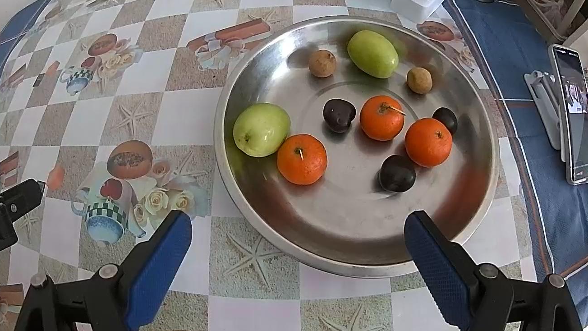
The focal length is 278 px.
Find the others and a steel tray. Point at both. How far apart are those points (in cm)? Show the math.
Others: pixel (381, 118), depth ≈ 20.4 cm
Steel tray: pixel (485, 188), depth ≈ 17.3 cm
Offset in the image plane ≈ 9.5 cm
Depth offset = 20.4 − 17.3 = 3.1 cm
Straight-line distance = √(offset in the image plane² + depth offset²) = √(9.5² + 3.1²) = 10.0 cm
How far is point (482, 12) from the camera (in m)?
0.33
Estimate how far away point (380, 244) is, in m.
0.18
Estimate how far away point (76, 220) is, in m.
0.19
